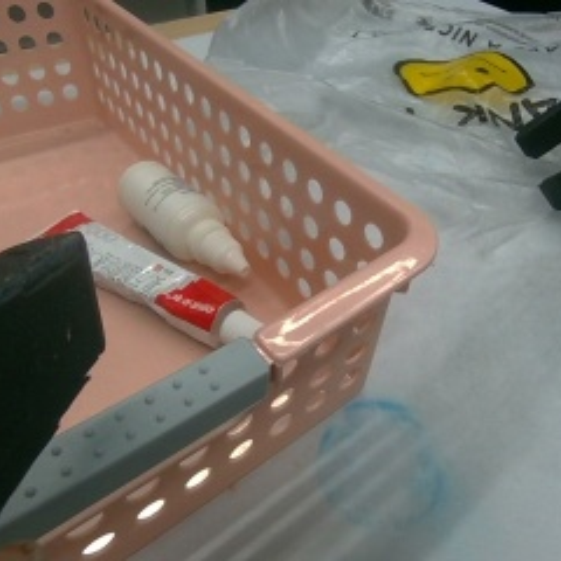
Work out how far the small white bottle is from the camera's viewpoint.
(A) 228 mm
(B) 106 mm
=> A
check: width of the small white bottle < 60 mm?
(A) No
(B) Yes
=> B
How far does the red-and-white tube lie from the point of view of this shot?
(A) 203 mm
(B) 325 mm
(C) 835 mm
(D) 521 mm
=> A
